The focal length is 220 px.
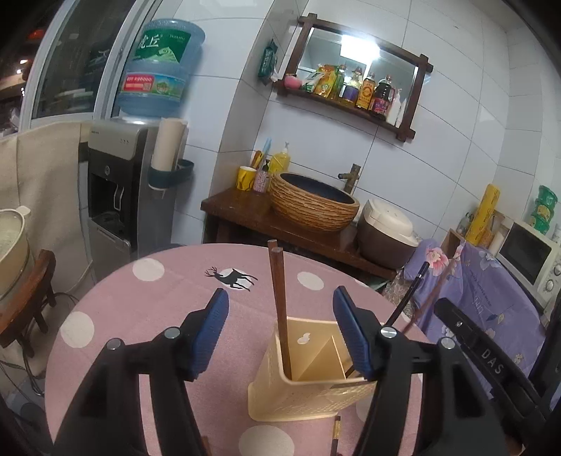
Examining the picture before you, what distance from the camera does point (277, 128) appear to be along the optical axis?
1.046 m

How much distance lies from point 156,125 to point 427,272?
109.7 centimetres

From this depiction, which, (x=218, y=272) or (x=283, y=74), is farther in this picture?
(x=283, y=74)

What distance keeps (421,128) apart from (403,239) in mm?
726

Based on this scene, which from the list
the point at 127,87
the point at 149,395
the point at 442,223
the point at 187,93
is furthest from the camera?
the point at 442,223

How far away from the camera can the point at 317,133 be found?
1020mm

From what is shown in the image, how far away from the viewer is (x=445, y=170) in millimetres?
926

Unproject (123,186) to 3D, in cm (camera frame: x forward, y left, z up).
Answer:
(56.6, 52.7, 16.5)

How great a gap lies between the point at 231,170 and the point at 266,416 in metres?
0.936

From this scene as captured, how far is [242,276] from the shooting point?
46.6 cm

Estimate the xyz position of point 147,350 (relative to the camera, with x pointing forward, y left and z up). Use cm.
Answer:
(6.3, 5.2, -4.5)

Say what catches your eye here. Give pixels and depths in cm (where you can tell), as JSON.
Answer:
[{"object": "cream perforated utensil holder", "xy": [309, 379]}, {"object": "microwave", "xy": [529, 256]}, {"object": "woven basin", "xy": [312, 203], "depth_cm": 73.1}, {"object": "wooden stand", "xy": [245, 218], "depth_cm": 76.0}, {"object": "rice cooker", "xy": [386, 228], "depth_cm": 66.0}, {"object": "gold band", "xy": [337, 435]}]

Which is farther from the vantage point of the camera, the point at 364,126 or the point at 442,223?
the point at 442,223

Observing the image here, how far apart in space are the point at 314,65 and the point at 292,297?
44.86 inches

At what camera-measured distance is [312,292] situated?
49.1cm

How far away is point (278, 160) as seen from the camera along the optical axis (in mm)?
1039

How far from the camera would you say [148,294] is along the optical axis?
1.078 ft

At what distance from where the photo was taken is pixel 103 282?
0.979 feet
